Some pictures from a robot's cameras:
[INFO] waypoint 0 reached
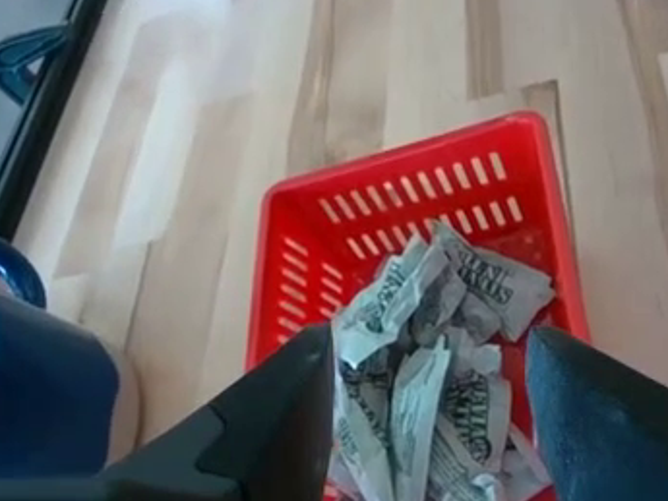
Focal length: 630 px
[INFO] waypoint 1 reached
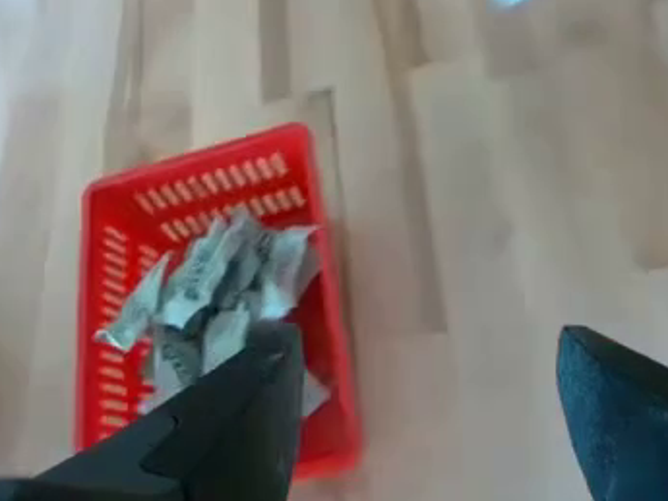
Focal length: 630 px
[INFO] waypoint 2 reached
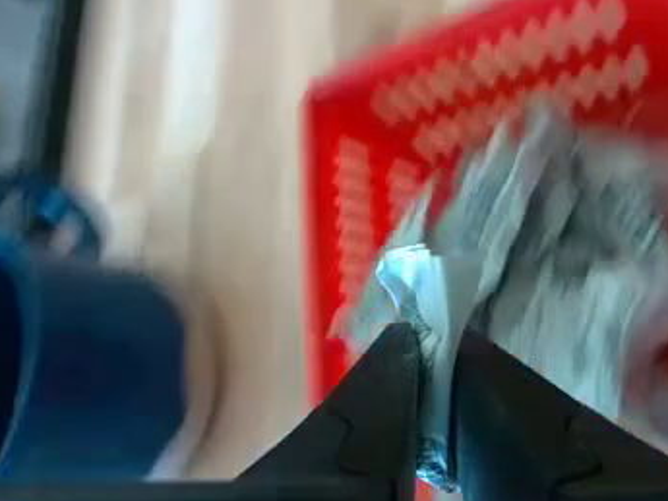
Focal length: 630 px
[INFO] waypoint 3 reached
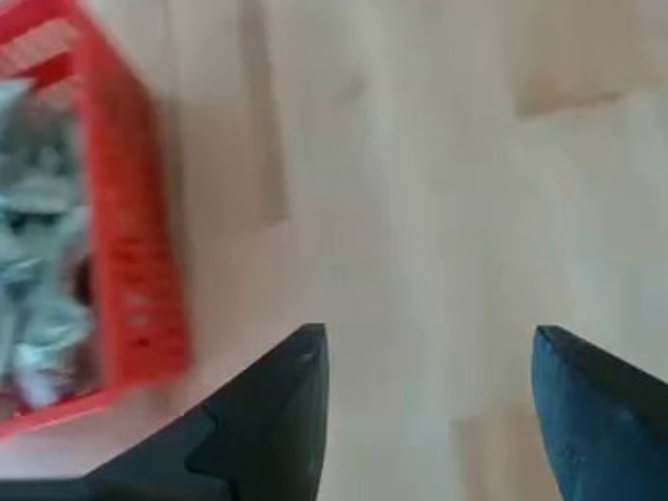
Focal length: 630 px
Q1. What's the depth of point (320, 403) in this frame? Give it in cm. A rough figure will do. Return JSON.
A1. {"value_cm": 9}

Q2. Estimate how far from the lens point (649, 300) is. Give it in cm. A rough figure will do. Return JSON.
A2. {"value_cm": 18}

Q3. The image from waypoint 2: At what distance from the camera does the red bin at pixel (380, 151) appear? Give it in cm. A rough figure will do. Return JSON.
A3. {"value_cm": 21}

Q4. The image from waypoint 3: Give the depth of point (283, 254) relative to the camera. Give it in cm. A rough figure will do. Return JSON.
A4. {"value_cm": 23}

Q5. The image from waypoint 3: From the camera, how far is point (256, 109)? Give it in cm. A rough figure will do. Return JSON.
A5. {"value_cm": 25}

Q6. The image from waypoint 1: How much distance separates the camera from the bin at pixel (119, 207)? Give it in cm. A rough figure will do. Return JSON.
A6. {"value_cm": 31}

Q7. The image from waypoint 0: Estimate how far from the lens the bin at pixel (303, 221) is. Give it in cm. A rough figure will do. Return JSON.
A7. {"value_cm": 26}

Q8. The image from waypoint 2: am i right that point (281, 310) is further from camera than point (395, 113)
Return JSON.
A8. {"value": true}

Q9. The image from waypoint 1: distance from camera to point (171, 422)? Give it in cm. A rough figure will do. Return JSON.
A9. {"value_cm": 7}

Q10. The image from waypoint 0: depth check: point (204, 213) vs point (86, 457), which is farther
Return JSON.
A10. {"value": "point (204, 213)"}

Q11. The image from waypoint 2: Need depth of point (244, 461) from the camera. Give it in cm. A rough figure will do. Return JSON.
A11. {"value_cm": 26}

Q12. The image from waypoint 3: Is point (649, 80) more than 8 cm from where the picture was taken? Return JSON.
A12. {"value": true}

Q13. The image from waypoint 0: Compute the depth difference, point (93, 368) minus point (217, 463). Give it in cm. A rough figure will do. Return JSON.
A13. {"value_cm": 22}

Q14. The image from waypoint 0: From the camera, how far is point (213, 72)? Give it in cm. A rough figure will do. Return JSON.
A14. {"value_cm": 41}

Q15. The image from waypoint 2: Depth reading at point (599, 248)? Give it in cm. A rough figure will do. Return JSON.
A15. {"value_cm": 16}

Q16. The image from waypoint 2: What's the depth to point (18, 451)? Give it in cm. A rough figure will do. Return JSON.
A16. {"value_cm": 21}

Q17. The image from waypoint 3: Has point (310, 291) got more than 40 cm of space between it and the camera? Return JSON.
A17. {"value": false}

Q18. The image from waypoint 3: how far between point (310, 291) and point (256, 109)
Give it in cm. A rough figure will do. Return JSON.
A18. {"value_cm": 8}

